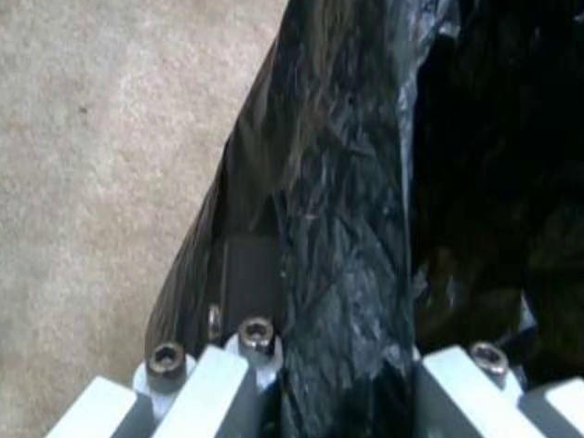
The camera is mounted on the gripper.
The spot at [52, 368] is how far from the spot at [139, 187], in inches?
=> approx. 7.7 in
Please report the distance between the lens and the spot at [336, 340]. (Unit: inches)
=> approx. 3.2 in
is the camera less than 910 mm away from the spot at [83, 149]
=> yes
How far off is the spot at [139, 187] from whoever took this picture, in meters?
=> approx. 0.547 m
